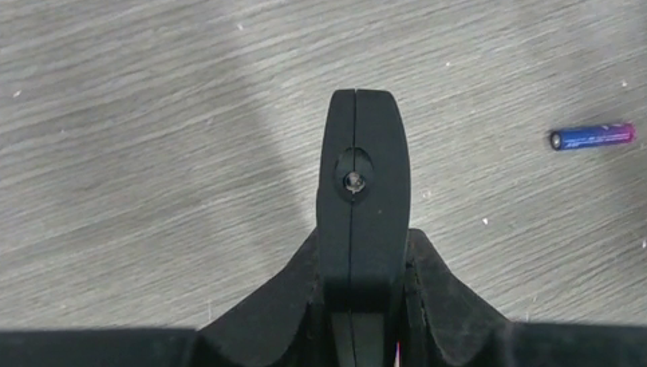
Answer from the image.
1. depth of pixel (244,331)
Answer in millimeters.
81 millimeters
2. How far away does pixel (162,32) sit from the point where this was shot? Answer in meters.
0.248 meters
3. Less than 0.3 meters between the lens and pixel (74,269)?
Yes
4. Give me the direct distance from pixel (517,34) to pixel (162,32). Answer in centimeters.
16.5 centimeters
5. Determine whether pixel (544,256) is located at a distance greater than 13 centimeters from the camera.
Yes
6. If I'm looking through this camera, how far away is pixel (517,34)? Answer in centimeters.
27.4 centimeters
